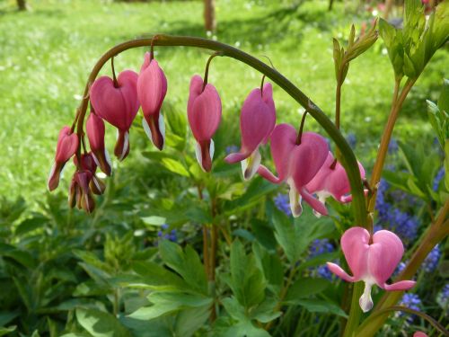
<question>Quick one: depth of the green leaf near [170, 304]?</question>
<answer>35.2 cm</answer>
<question>What's the camera's distance to the small pink bud near [204, 119]?</question>
<answer>27.1 cm</answer>
<question>Of point [204, 140] and point [39, 261], which is a longer way from the camera?</question>
<answer>point [39, 261]</answer>
<question>What depth does the camera see the bleeding heart flower near [254, 128] at?</question>
<answer>27.7 cm</answer>
<question>From this vantage point, how far off is point [290, 227]?</question>
<answer>40.6 cm</answer>
<question>how far away is point [79, 189] from the camera in this shot</question>
<answer>29.1 cm</answer>
